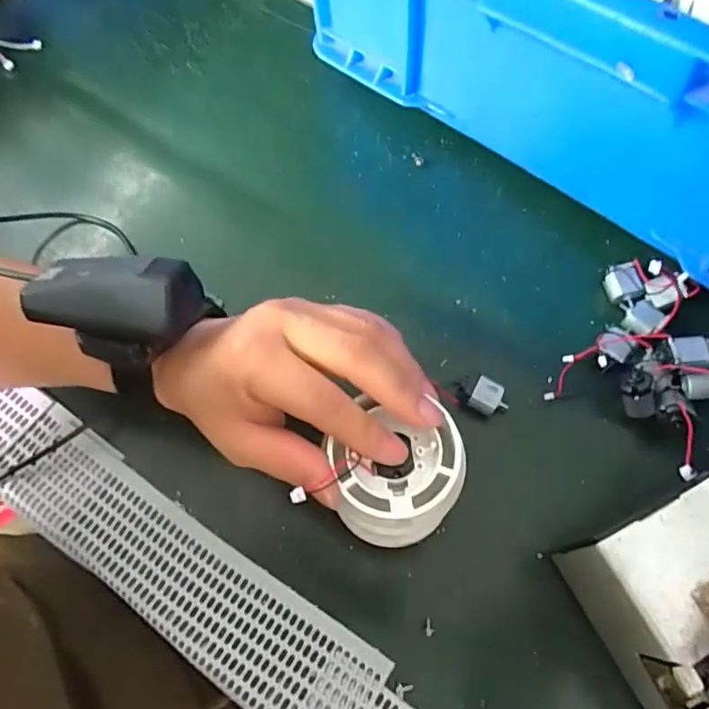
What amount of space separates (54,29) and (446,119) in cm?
35.7

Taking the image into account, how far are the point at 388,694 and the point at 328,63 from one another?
0.41 meters

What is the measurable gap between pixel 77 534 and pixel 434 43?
34.8 centimetres

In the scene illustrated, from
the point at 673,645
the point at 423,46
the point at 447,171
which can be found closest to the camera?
the point at 673,645

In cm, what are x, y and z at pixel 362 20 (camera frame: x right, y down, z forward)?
(0.6, -22.1, 35.2)

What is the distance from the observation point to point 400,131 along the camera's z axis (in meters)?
0.38

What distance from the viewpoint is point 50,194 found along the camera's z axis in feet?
1.43

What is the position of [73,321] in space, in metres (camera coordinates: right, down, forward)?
(-0.118, -0.014, 0.233)

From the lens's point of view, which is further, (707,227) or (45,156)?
(45,156)

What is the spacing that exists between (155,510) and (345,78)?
0.32m

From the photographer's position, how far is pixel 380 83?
1.246ft

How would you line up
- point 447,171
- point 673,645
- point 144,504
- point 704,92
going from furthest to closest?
point 447,171 → point 144,504 → point 704,92 → point 673,645

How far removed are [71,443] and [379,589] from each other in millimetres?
213

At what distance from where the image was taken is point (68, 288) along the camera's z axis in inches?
8.96

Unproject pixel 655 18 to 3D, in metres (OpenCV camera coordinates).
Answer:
(0.128, -0.142, 0.220)

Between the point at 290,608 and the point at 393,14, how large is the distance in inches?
13.65

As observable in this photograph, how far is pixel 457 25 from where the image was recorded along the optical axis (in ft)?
0.98

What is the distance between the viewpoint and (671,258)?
30.4cm

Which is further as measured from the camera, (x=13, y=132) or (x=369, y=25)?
(x=13, y=132)

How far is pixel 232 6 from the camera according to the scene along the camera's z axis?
0.45 metres

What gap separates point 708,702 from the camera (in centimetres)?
18.3

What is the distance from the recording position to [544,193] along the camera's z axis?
348 mm
